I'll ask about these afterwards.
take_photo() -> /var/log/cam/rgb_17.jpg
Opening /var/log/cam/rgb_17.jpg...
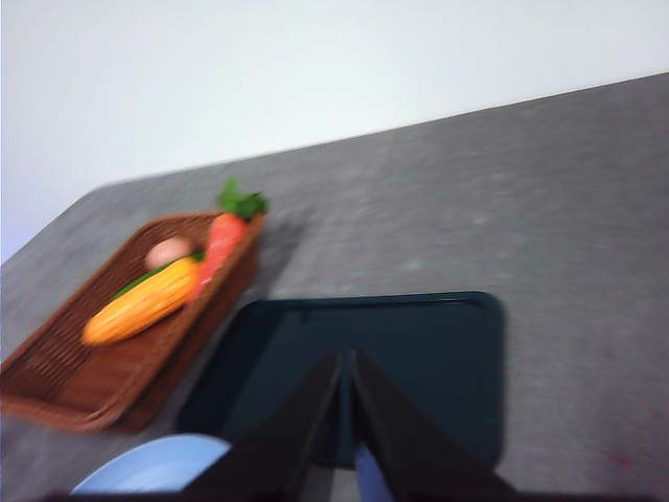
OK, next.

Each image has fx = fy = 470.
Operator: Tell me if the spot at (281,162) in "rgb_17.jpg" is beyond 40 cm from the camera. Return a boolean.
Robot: true
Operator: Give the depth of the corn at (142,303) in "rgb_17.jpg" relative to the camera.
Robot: 49 cm
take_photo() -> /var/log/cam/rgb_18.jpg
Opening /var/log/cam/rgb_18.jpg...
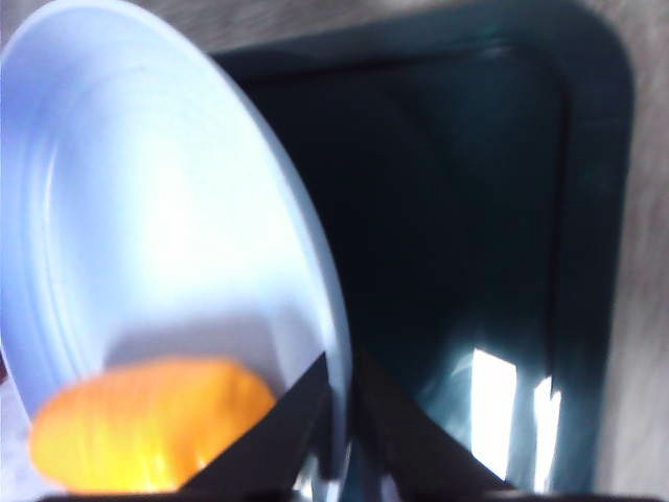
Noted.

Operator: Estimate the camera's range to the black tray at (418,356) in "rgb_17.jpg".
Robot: 38 cm
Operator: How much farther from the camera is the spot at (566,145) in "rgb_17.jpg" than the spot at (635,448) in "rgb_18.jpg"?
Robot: 43 cm
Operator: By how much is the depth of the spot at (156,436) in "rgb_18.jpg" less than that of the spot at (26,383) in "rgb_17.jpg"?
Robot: 33 cm
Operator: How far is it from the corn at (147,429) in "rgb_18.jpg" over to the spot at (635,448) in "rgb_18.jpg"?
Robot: 13 cm
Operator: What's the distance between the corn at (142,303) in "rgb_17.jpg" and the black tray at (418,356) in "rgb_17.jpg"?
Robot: 30 cm
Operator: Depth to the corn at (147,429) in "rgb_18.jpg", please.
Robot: 14 cm
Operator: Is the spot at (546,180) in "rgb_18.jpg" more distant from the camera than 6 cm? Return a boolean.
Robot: true
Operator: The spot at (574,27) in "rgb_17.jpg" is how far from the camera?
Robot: 59 cm
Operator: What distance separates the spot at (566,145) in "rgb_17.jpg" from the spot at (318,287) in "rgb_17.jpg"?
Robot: 33 cm
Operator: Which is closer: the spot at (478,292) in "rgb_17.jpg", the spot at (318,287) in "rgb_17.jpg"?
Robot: the spot at (478,292) in "rgb_17.jpg"
